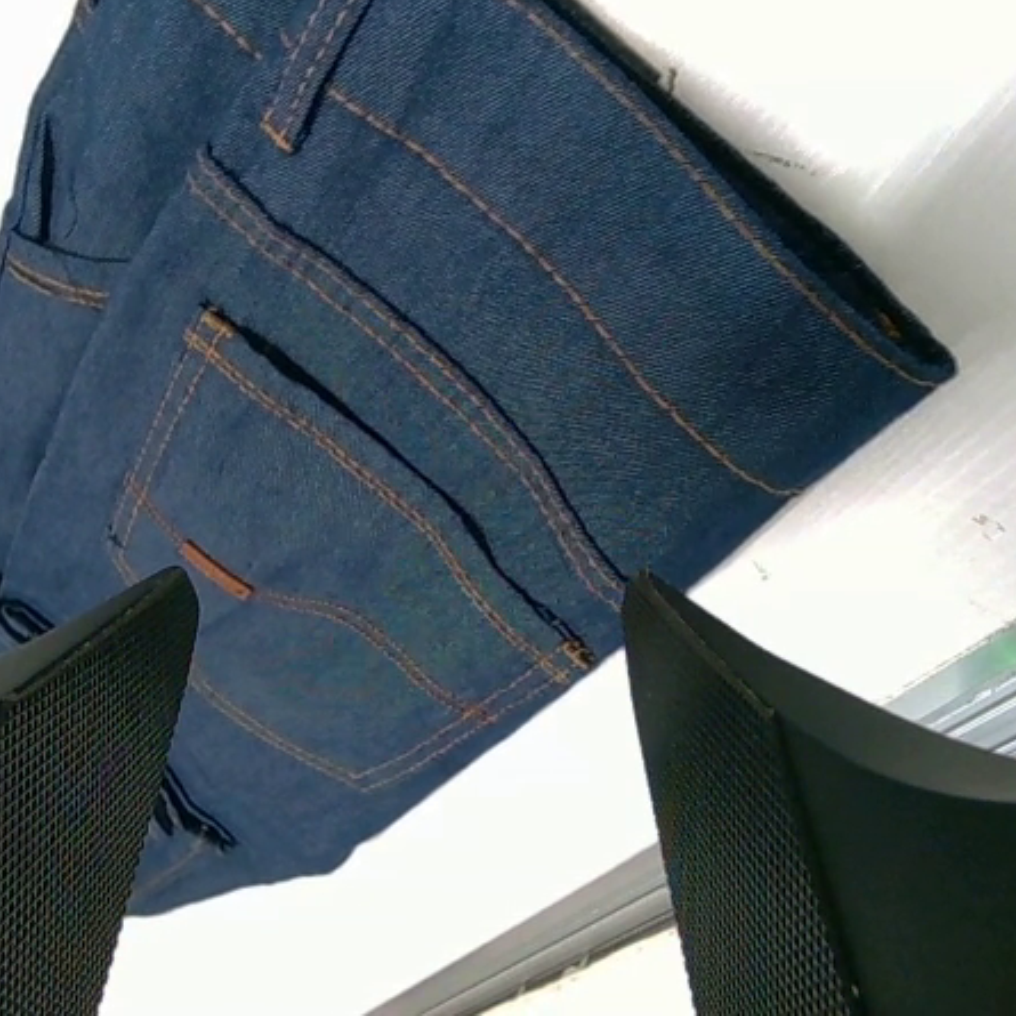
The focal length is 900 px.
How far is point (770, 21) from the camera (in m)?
0.17
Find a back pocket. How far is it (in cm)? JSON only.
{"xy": [377, 539], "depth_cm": 27.0}
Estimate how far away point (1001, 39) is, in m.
0.16
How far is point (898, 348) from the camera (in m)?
0.18
